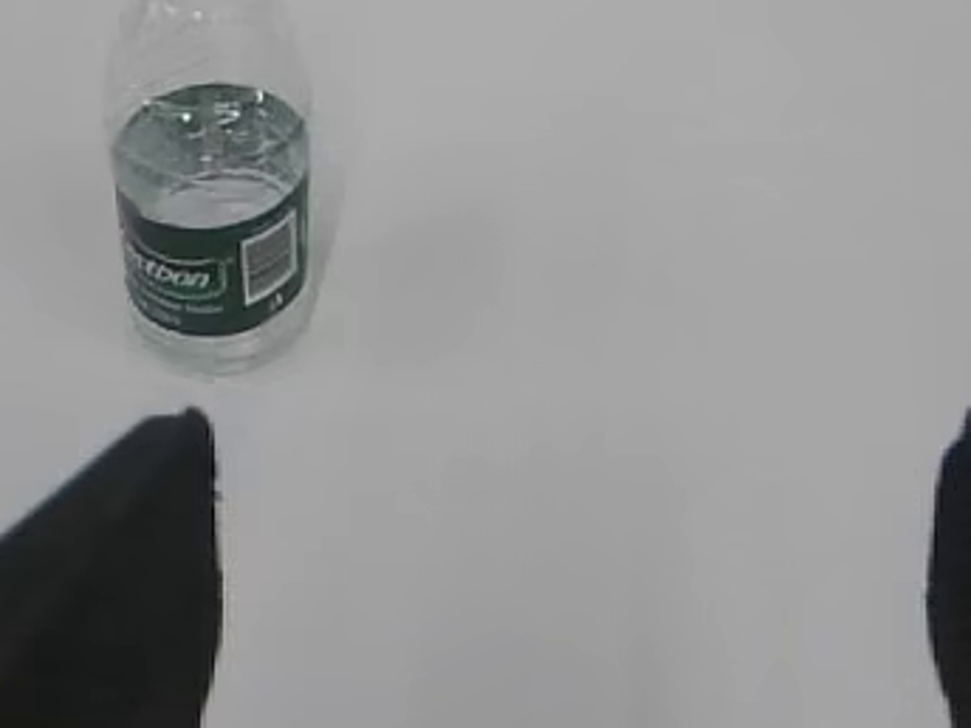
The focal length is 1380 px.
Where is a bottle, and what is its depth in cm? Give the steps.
Position in the image: (210, 100)
Opposite edges: (105, 121), (306, 121)
Span in the image = 306 − 105 = 201 px
Real span ≈ 5.6 cm
Depth = focal length × real span / span in the image = 1380 × 5.6 / 201 = 38.4 cm
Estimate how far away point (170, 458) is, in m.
0.107
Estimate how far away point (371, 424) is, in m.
0.455
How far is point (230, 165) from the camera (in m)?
0.396
